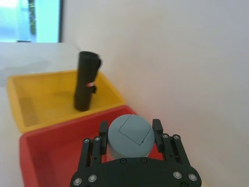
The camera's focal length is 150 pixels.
depth reading for the lid located at (130, 134) (inches) = 6
nearer to lens (the point at (236, 155) / the point at (50, 116)) = point at (236, 155)
farther from viewpoint the point at (108, 142) vs the point at (66, 112) = point at (66, 112)
the point at (37, 123) range from camera (inches) = 14
